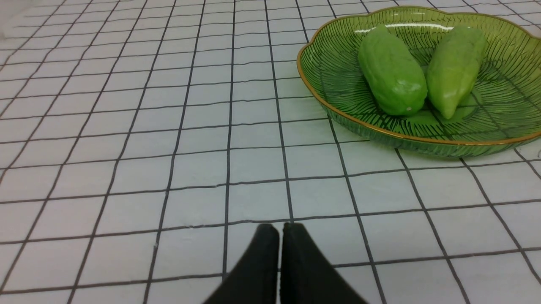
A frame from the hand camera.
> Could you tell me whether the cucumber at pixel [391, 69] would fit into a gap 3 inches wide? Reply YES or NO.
YES
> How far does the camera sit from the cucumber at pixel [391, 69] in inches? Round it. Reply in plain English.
Looks like 13 inches.
